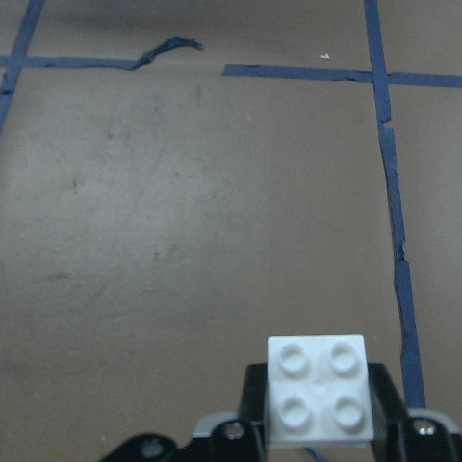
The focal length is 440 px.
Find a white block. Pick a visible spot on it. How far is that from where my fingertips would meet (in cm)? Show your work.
Where the fingertips would meet: pixel (316, 395), depth ≈ 16.0 cm
White block: pixel (318, 398), depth ≈ 13.5 cm
Forward = object depth − fingertip depth = 13.5 − 16.0 = -2.5 cm
Right of the fingertips ≈ -0.1 cm
Down from the fingertips ≈ -0.8 cm
Distance = √(forward² + right² + down²) = √((-2.5)² + (-0.1)² + (-0.8)²) = 2.6 cm
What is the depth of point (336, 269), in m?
0.24
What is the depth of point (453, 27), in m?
0.33
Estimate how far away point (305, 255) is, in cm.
24.3
